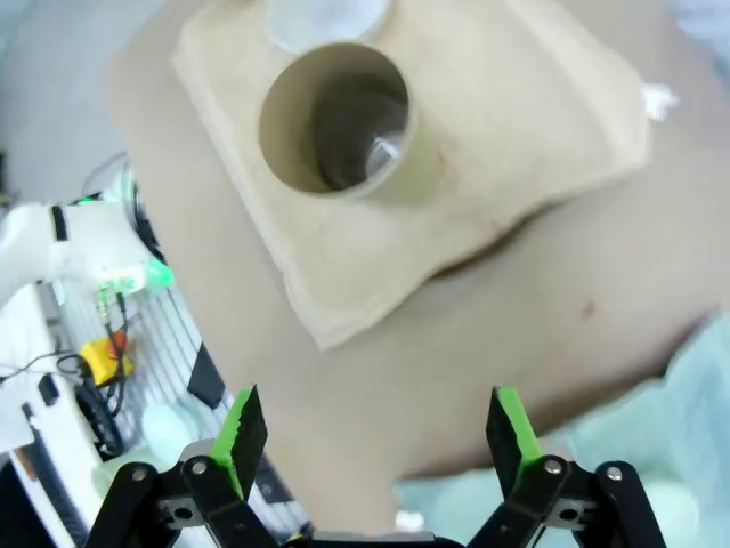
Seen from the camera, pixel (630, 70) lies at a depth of 27.2 cm.
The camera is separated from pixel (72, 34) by 150.1 cm.
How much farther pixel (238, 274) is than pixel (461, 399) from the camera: 5.9 cm.
